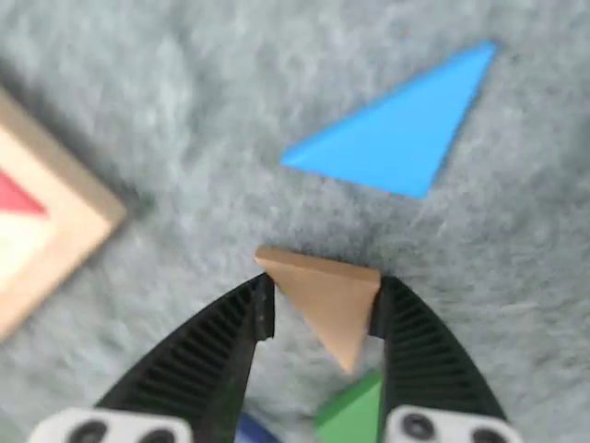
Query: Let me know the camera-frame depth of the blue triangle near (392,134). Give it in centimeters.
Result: 9.0 cm
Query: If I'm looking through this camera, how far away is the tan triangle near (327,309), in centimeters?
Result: 11.5 cm
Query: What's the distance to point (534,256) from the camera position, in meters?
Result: 0.113 m
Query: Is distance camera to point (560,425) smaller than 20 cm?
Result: Yes
